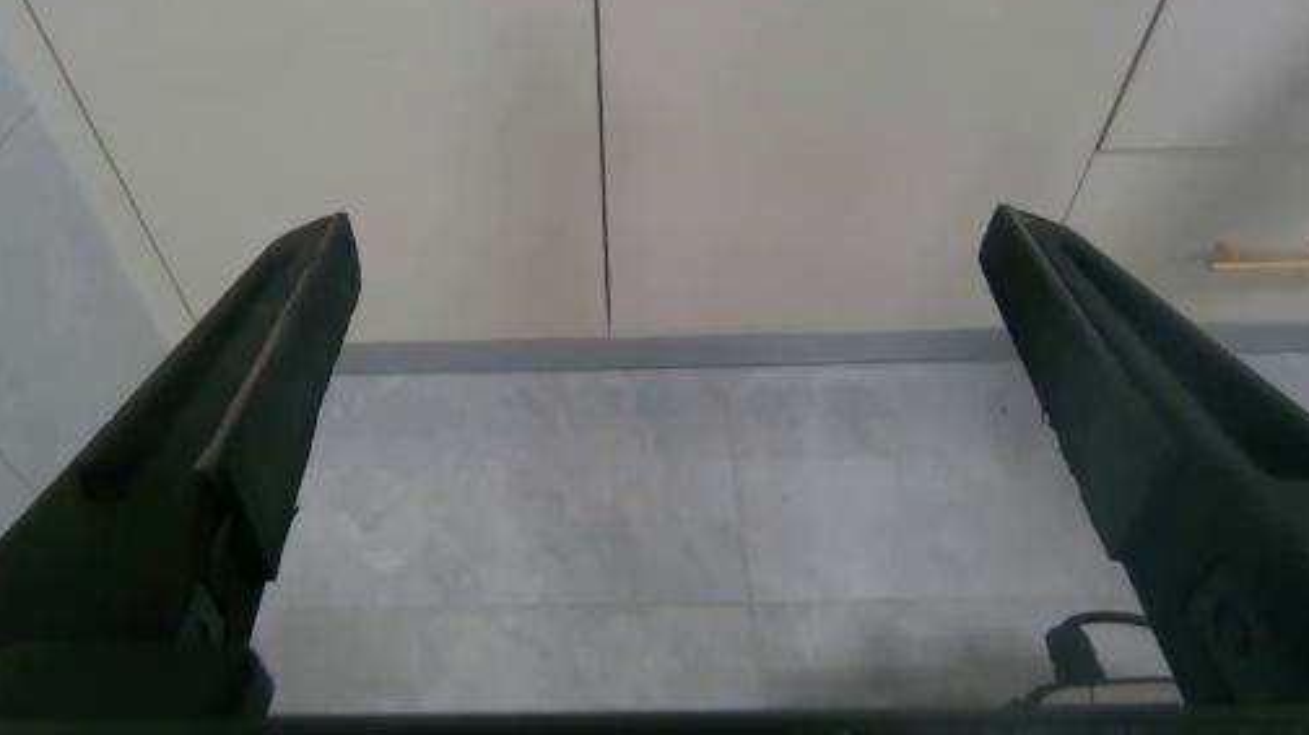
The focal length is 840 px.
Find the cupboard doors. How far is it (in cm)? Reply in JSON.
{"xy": [824, 35], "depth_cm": 64.9}
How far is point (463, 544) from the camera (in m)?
0.85
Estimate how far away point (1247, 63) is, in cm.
67.1
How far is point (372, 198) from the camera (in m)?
0.76
